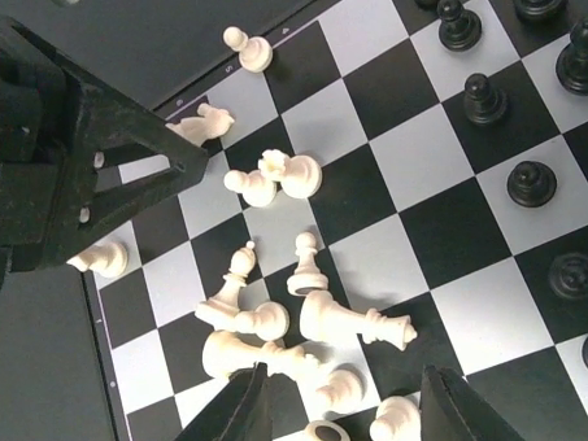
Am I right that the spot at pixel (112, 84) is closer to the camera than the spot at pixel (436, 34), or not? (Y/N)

N

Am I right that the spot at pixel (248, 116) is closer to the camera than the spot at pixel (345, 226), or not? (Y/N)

N

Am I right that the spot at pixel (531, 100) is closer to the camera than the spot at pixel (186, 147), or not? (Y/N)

Y

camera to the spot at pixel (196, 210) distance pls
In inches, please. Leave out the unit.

9.5

